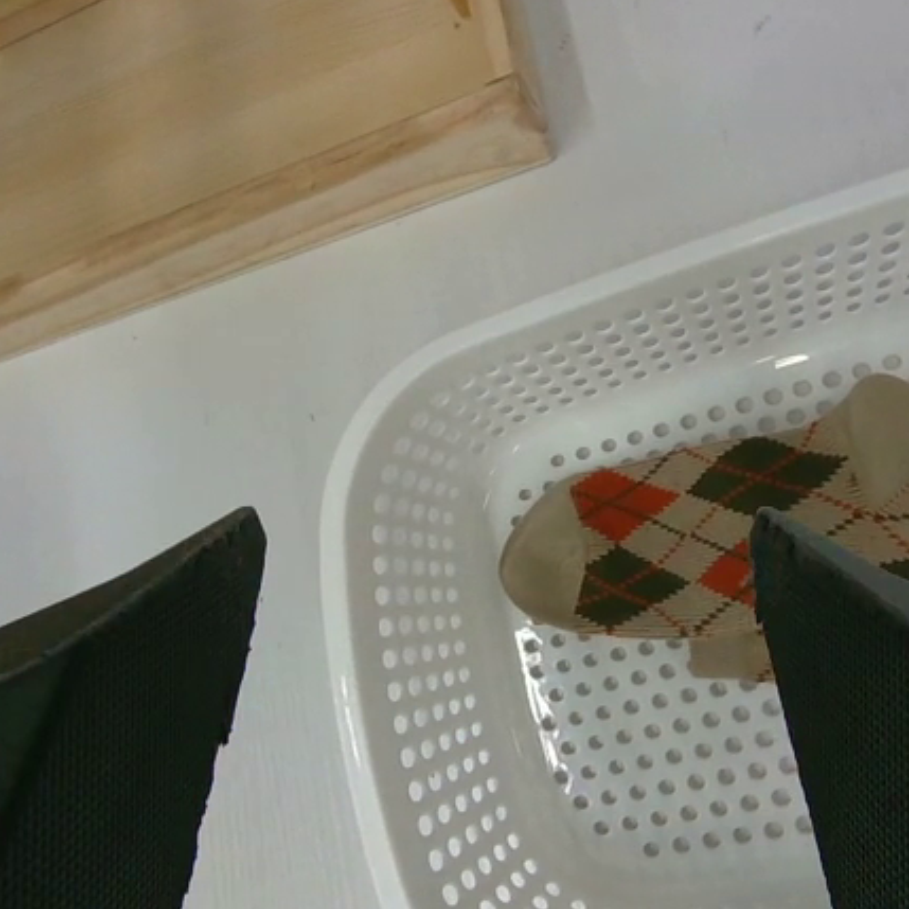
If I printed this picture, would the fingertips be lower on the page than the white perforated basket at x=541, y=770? No.
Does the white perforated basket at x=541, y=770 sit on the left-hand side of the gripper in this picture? No
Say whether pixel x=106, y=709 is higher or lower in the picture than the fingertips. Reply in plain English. In the picture, pixel x=106, y=709 appears lower than the fingertips.
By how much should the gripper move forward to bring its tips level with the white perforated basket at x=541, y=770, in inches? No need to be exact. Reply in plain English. The approach depth from the fingertips to the white perforated basket at x=541, y=770 is about 1 inch.
